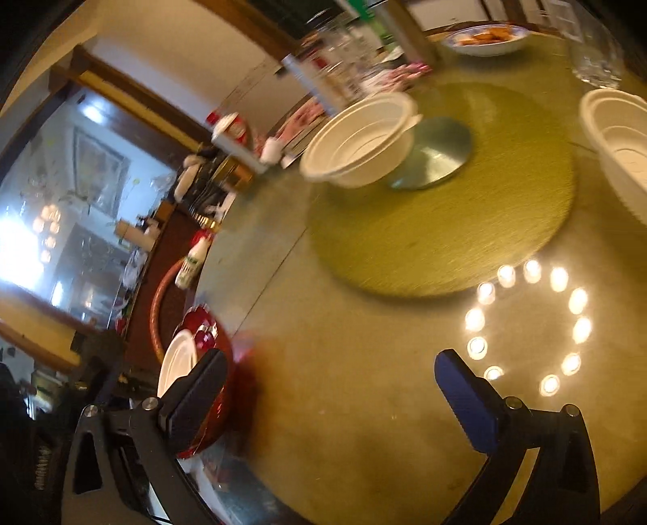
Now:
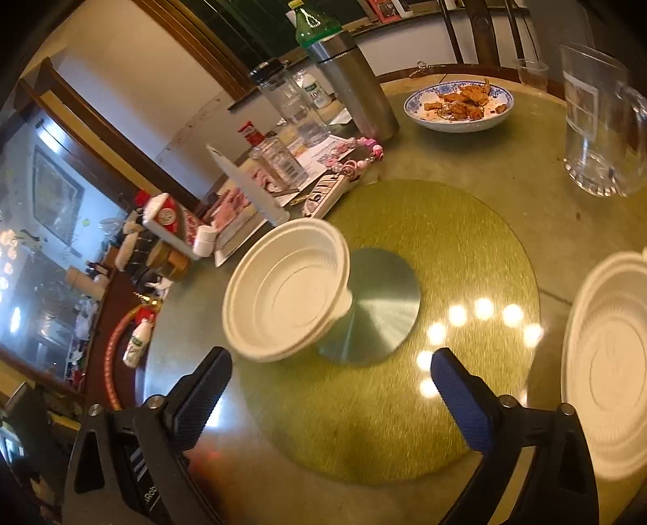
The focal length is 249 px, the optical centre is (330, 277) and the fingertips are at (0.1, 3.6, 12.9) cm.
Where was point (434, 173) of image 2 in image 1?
[474, 80]
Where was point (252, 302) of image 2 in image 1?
[330, 157]
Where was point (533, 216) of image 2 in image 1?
[556, 103]
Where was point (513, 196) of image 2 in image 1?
[538, 92]
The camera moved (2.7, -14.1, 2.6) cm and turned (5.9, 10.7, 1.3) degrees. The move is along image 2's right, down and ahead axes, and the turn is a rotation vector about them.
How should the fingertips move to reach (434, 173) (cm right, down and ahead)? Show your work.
Same point in image 1: (474, 80)
Lens distortion: too large to triangulate
Depth ≈ 28.0 cm
Right of the camera ≈ 13.5 cm
Down from the camera ≈ -13.5 cm
From the fingertips = (right, down, depth) - fingertips = (13.5, -13.5, 28.0) - (0.1, 3.6, 12.9) = (13.4, -17.1, 15.1) cm
Would closing now pinch that exact spot? no
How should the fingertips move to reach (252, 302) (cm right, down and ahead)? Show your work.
Same point in image 1: (330, 157)
Lens distortion: too large to triangulate
Depth ≈ 27.3 cm
Right of the camera ≈ -8.8 cm
Down from the camera ≈ 2.8 cm
From the fingertips = (right, down, depth) - fingertips = (-8.8, 2.8, 27.3) - (0.1, 3.6, 12.9) = (-8.9, -0.8, 14.4) cm
Would closing now pinch that exact spot? no
